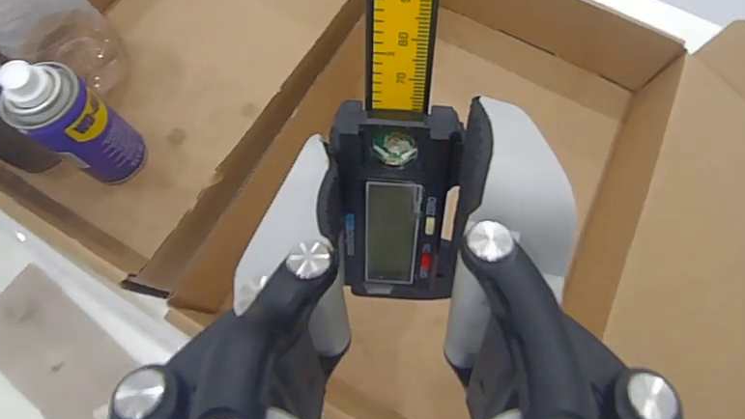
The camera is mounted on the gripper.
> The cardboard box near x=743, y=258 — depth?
Around 0.288 m.
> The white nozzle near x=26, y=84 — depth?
Around 0.235 m.
